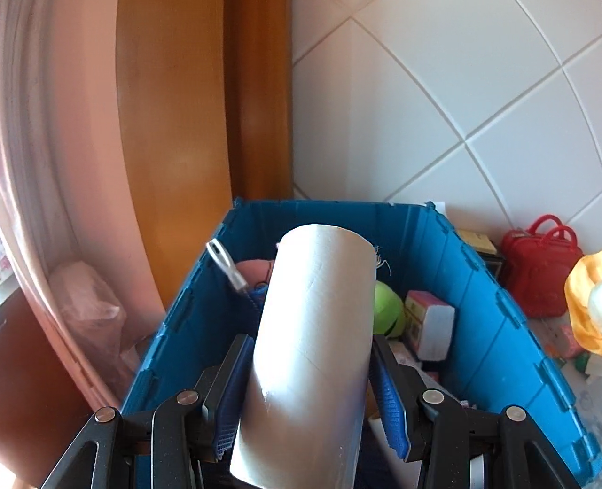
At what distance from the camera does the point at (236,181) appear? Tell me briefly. Approximately 636 mm.
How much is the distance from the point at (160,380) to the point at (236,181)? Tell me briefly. roughly 497 mm
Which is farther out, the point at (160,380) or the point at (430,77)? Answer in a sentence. The point at (430,77) is more distant.
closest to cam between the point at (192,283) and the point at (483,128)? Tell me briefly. The point at (192,283), I think.
